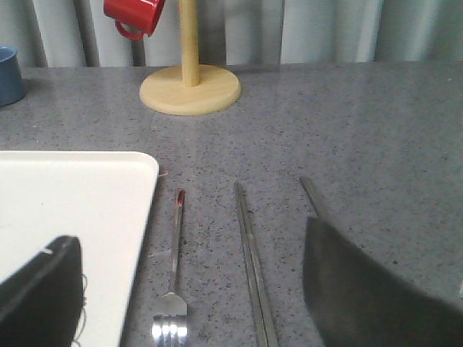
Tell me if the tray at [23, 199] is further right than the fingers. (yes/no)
No.
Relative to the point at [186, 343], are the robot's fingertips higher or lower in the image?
Higher.
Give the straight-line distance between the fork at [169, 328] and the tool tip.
8.2 in.
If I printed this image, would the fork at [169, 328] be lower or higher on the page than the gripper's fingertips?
Lower.
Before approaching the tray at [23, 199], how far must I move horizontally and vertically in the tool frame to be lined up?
6.7 in left, then 5.0 in down.
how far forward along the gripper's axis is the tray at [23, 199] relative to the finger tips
11.1 in.
